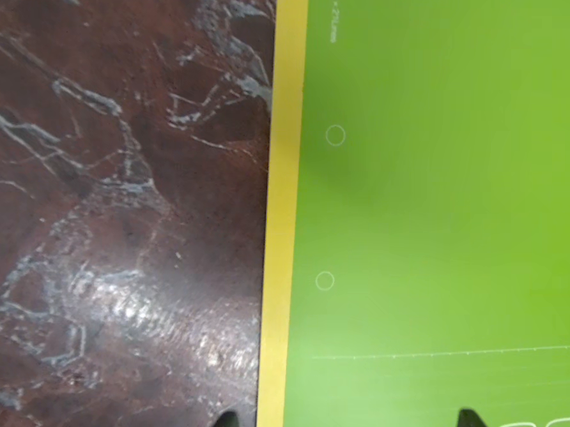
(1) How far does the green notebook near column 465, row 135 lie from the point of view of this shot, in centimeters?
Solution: 14.8 cm.
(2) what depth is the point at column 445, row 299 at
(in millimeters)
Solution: 161 mm.
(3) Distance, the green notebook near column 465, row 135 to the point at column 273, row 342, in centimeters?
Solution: 9.9 cm.
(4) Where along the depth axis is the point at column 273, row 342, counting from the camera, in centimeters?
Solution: 15.9 cm.
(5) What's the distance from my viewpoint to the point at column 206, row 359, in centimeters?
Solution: 15.9 cm.
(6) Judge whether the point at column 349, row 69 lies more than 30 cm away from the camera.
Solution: Nope.
